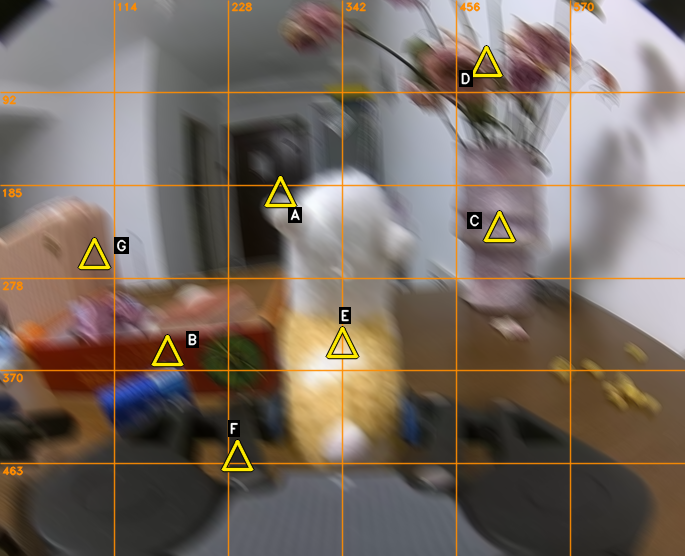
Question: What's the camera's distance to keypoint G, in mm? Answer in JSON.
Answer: {"result_mm": 447}

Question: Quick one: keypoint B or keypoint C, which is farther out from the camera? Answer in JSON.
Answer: {"result": "keypoint C"}

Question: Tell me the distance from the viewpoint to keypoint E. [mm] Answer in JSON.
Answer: {"result_mm": 116}

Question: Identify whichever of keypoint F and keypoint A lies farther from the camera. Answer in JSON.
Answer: {"result": "keypoint A"}

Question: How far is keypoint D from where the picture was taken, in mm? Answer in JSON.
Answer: {"result_mm": 211}

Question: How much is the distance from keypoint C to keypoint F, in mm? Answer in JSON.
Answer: {"result_mm": 411}

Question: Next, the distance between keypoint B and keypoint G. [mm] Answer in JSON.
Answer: {"result_mm": 380}

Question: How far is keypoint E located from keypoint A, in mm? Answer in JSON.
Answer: {"result_mm": 4757}

